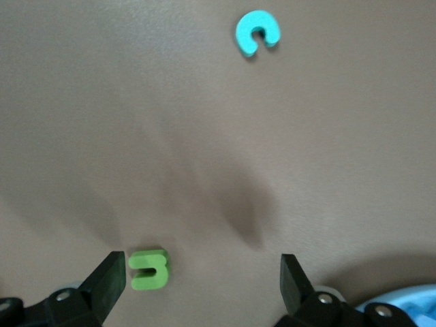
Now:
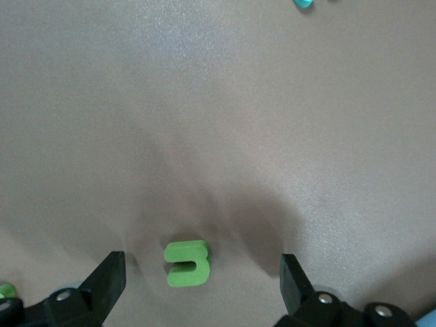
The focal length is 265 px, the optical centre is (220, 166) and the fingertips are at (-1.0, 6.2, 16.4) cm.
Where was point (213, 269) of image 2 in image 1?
[172, 274]
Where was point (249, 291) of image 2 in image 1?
[204, 293]
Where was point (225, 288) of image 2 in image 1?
[182, 291]
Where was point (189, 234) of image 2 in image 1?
[152, 243]
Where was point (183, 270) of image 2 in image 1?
[145, 276]
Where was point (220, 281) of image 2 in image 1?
[178, 284]
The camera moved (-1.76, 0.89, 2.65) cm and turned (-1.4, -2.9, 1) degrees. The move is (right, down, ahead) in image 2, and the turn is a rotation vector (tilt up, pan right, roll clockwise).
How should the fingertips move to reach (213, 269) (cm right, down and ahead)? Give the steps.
In image 1: (172, 274)
Lens distortion: small
Corrected for the turn = (172, 274) rotated by (1.4, 2.9, -1) degrees = (188, 266)
Parallax in x = 188 - 213 = -25 px
Pixels from centre = 188 - 220 = -32 px
Depth = (focal length * move right - pixels from centre * move ahead) / parallax = (265 * (-1.76) - (-32) * 2.65) / (-25) = (-466.4 - (-84.8)) / (-25) = -381.6 / (-25) = 15.3 cm
Right of the camera = (x - centre x) * depth / focal length = (213 - 220) * 15.3 / 265 = -0.4 cm
Down from the camera = (y - centre y) * depth / focal length = (269 - 166) * 15.3 / 265 = 5.9 cm
Offset = (right, down, depth) - fingertips = (-0.4, 5.9, 15.3) - (-1.0, 6.2, 16.4) = (0.6, -0.3, -1.1) cm
Between the fingers? yes
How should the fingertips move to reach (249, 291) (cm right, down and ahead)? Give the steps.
In image 1: (204, 293)
Lens distortion: small
Corrected for the turn = (204, 293) rotated by (1.4, 2.9, -1) degrees = (220, 285)
Parallax in x = 220 - 249 = -29 px
Pixels from centre = 220 - 220 = 0 px
Depth = (focal length * move right - pixels from centre * move ahead) / parallax = (265 * (-1.76) - 0 * 2.65) / (-29) = (-466.4 - 0) / (-29) = -466.4 / (-29) = 16.1 cm
Right of the camera = (x - centre x) * depth / focal length = (249 - 220) * 16.1 / 265 = 1.8 cm
Down from the camera = (y - centre y) * depth / focal length = (291 - 166) * 16.1 / 265 = 7.6 cm
Offset = (right, down, depth) - fingertips = (1.8, 7.6, 16.1) - (-1.0, 6.2, 16.4) = (2.8, 1.4, -0.3) cm
Between the fingers? maybe
